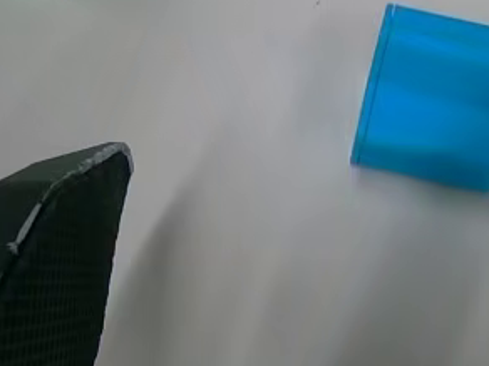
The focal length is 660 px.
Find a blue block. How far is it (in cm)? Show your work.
Location: (452, 82)
Edges: (431, 179), (467, 23)
Span in pixels = sqrt((467 - 431)^2 + (179 - 23)^2) = 160 px
True span: about 3.1 cm
Distance from the camera = focal length * true span / span in pixels = 660 * 3.1 / 160 = 12.8 cm
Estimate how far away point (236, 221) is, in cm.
12.9
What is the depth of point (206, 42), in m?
0.154
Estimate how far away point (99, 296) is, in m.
0.089
